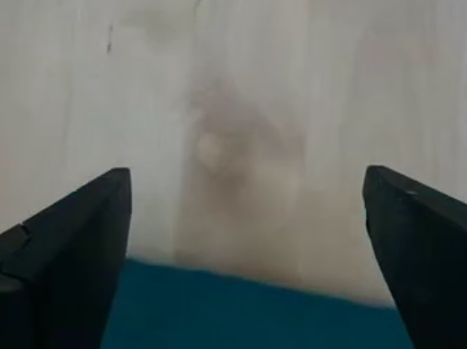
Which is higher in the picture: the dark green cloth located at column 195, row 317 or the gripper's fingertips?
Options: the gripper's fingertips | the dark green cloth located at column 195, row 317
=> the gripper's fingertips
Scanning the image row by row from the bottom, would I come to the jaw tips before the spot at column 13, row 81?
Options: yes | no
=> yes
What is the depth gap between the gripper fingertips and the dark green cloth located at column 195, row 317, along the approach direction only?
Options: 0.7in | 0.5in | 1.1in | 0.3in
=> 1.1in
